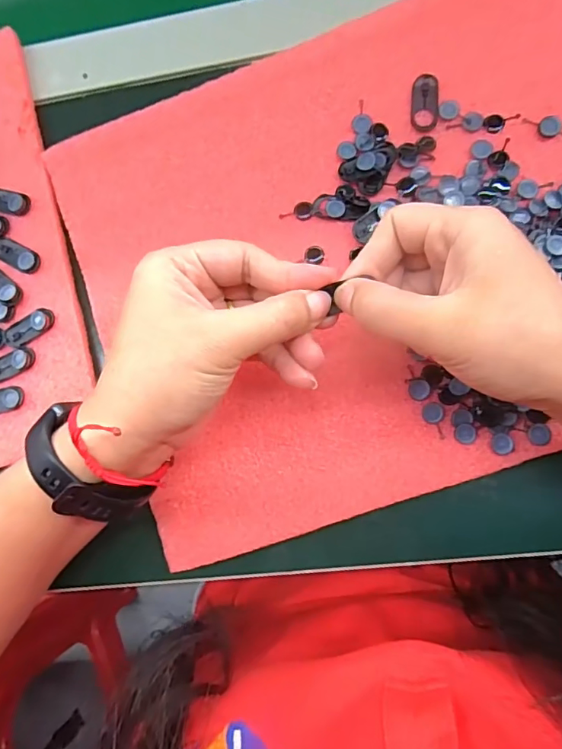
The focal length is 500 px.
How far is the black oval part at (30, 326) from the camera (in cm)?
29.5
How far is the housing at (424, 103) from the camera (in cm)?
28.0
